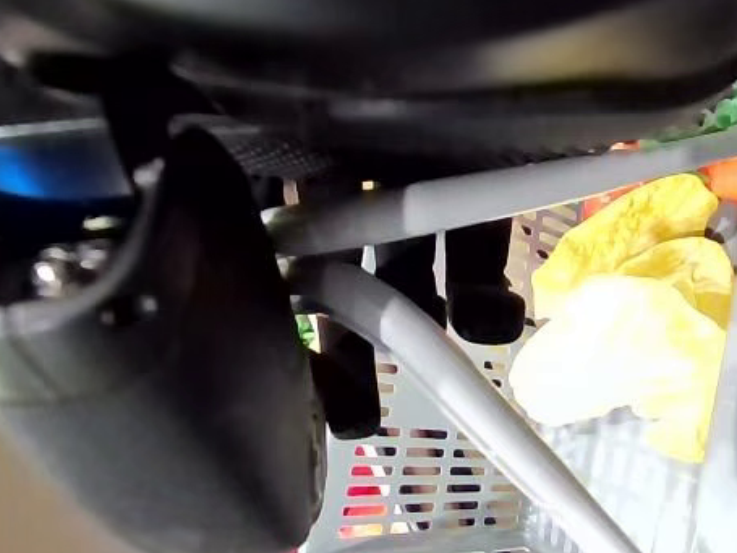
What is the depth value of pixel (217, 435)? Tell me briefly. About 58 mm.
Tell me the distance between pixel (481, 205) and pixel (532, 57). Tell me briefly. Somewhere around 31 mm.
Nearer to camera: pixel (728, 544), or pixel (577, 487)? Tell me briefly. Pixel (577, 487) is nearer.
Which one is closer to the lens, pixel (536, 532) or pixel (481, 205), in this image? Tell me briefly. Pixel (481, 205).
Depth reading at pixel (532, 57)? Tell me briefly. Around 47 mm.
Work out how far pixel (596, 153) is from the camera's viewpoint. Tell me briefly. 76 mm from the camera.
